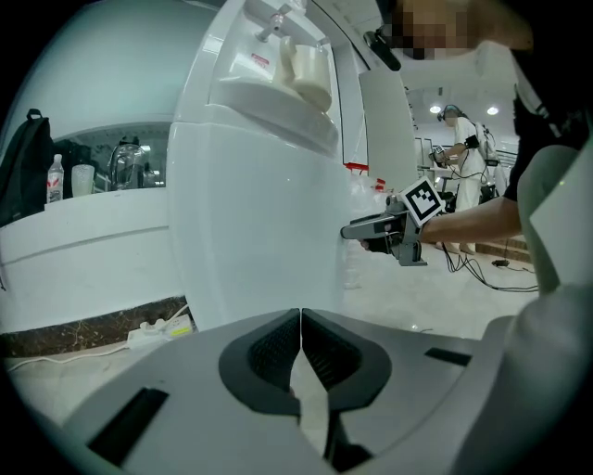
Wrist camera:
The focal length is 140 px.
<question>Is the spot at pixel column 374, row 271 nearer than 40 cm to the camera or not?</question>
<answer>No.</answer>
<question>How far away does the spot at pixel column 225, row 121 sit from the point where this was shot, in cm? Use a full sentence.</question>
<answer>The spot at pixel column 225, row 121 is at a depth of 11.0 cm.</answer>
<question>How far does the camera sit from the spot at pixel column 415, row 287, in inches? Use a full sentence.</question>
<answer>Relative to the camera, the spot at pixel column 415, row 287 sits at a depth of 18.5 in.</answer>
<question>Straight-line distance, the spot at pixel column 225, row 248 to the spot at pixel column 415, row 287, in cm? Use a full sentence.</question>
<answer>From the spot at pixel column 225, row 248 to the spot at pixel column 415, row 287 it is 68.8 cm.</answer>
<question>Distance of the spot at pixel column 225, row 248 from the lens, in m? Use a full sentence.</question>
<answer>From the lens, the spot at pixel column 225, row 248 is about 0.127 m away.</answer>
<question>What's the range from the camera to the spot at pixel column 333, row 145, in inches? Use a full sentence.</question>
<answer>The camera is separated from the spot at pixel column 333, row 145 by 8.3 in.</answer>
